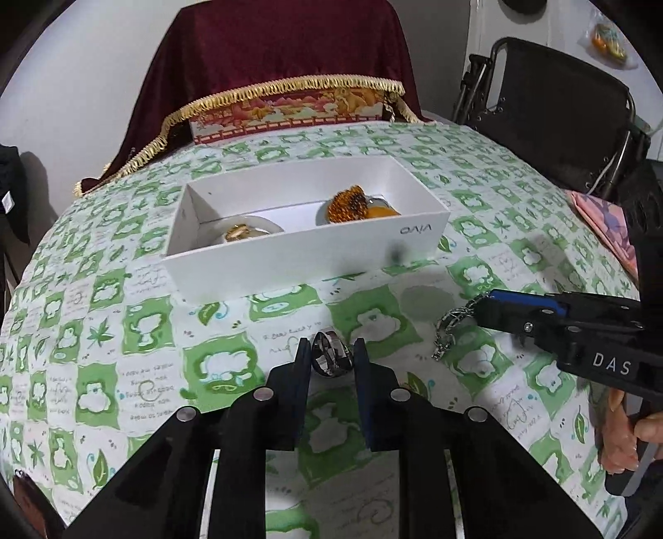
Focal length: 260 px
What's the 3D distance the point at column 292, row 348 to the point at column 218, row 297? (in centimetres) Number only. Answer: 6.1
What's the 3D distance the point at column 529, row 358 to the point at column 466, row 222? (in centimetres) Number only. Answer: 14.8
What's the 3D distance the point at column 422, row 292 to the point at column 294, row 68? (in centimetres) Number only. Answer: 45.6
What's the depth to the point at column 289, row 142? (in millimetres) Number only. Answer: 339
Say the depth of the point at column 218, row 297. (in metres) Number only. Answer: 0.154
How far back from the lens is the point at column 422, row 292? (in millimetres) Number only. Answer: 166
